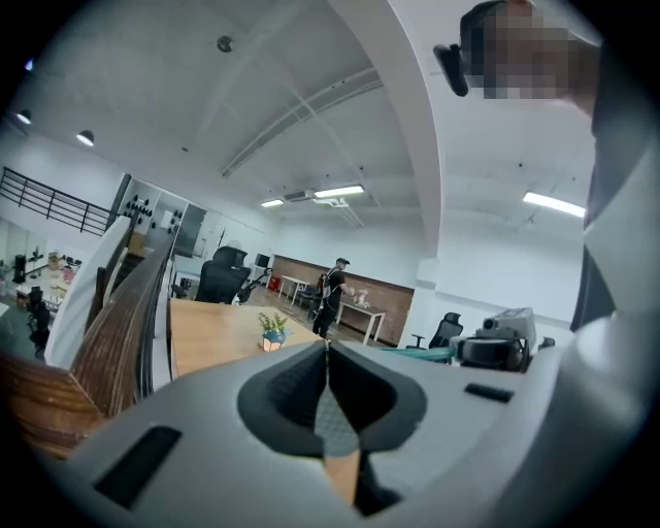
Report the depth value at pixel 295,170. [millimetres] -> Its depth is about 3482 mm.
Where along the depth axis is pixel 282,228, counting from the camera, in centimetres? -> Its depth is about 600.8 cm.
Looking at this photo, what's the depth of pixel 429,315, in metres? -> About 2.741 m from the camera.
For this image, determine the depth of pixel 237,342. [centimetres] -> It's about 59.9 cm away.
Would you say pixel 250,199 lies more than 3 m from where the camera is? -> yes
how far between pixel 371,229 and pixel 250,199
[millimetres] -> ~4289 mm
